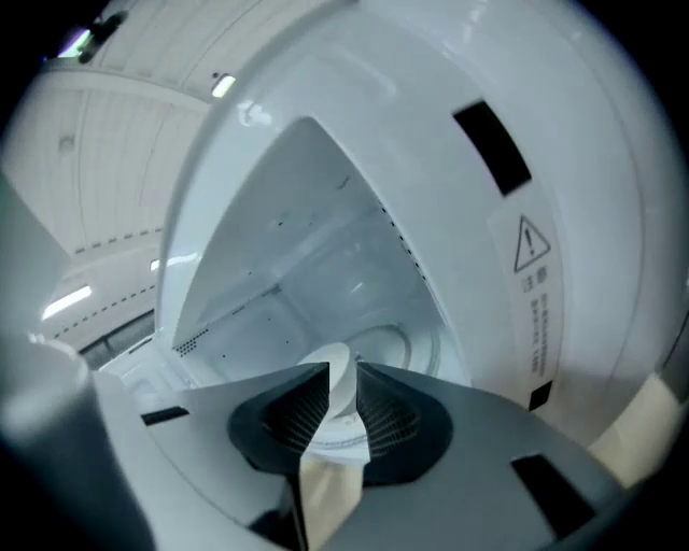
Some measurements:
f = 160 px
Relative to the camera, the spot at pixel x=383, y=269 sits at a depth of 12.3 in.
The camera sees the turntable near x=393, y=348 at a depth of 8.4 in.
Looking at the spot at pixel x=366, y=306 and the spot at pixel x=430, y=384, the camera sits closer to the spot at pixel x=430, y=384.
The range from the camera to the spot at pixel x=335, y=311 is 14.9 in.
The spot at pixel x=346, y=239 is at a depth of 12.4 in.
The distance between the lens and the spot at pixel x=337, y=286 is 14.1 in.
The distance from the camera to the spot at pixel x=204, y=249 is 2.5 in.
